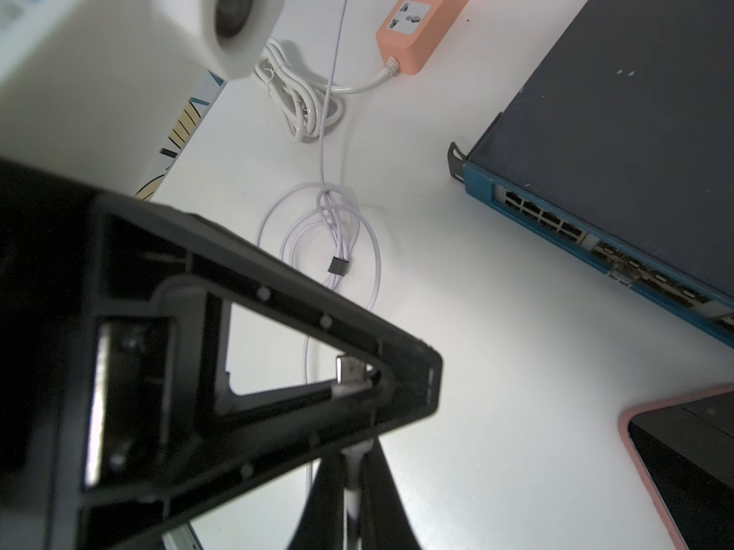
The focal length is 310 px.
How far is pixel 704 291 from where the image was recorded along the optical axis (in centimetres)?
17.4

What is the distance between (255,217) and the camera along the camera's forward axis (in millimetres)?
357

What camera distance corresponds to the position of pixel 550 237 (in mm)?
239

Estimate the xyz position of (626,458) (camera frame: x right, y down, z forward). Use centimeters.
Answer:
(15.9, 10.5, 19.9)

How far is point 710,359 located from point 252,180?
0.422 m

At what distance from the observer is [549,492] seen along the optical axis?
0.207 m

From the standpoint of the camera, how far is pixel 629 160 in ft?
0.651

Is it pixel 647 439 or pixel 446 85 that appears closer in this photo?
pixel 647 439

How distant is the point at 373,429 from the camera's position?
3.19 inches

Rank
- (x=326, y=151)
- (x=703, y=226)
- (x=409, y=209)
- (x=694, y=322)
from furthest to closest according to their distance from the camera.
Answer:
(x=326, y=151) > (x=409, y=209) > (x=694, y=322) > (x=703, y=226)

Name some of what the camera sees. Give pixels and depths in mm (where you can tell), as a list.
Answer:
- charging cable (337, 266)
- phone (718, 466): 179 mm

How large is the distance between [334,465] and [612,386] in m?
0.214

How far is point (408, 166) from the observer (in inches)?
11.90

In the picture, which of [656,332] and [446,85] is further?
[446,85]

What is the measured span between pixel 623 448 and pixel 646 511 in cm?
3.1

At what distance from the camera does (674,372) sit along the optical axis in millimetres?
201

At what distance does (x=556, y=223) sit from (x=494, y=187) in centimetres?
4.9

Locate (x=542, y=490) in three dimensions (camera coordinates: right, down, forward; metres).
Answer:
(0.113, 0.131, 0.209)
